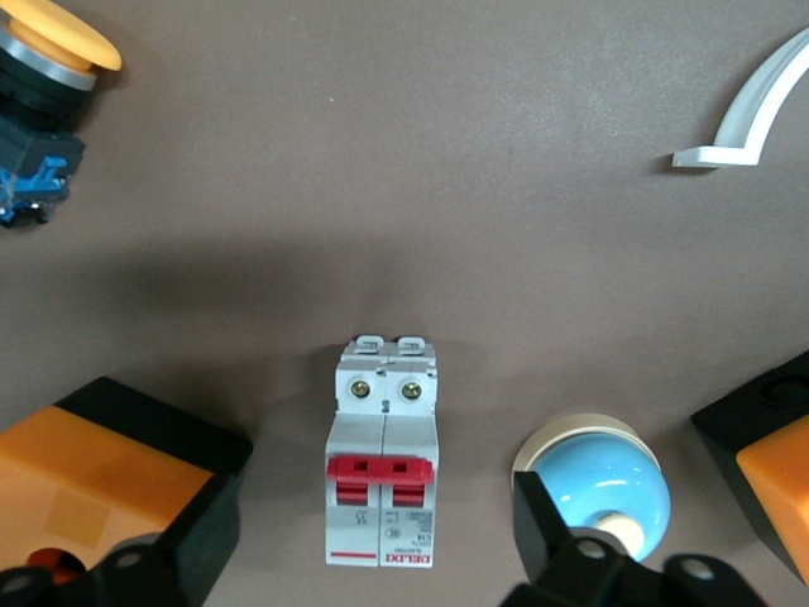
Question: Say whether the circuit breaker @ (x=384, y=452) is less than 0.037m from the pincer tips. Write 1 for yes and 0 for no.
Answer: 1

